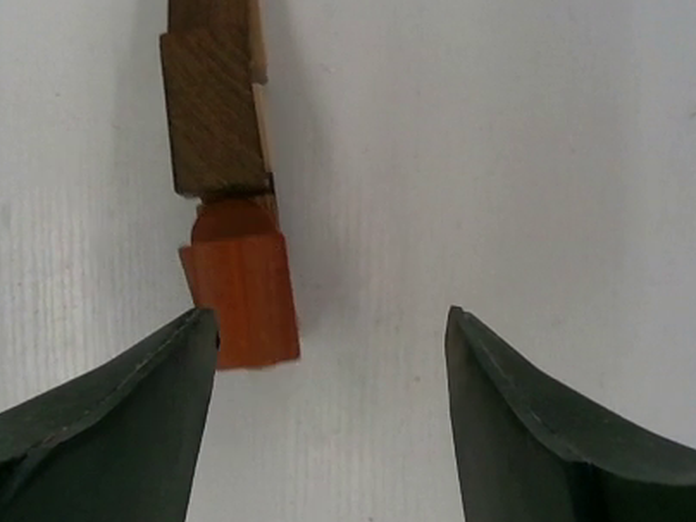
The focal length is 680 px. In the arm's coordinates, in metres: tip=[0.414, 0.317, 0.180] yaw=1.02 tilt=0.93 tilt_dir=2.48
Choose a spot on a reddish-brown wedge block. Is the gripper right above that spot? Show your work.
Reddish-brown wedge block: pixel (233, 259)
Spot straight below the gripper: (306, 309)
Gap right in the picture ≈ -0.024 m
Gap up in the picture ≈ 0.016 m
Picture right, in the arm's axes = (cos(yaw), sin(yaw)) = (cos(1.02), sin(1.02)) = (0.523, 0.852)
Picture up, in the arm's axes = (-sin(yaw), cos(yaw)) = (-0.852, 0.523)
Move = gap right · picture right + gap up · picture up = -0.024 · (0.523, 0.852) + 0.016 · (-0.852, 0.523) = (-0.026, -0.012) m
New position = tip + move = (0.414, 0.317) + (-0.026, -0.012) = (0.388, 0.305) m
Length of the move = √((-0.026)² + (-0.012)²) = 0.029 m
Lined up (within 0.02 m)? 0.029 ≥ 0.02, so no
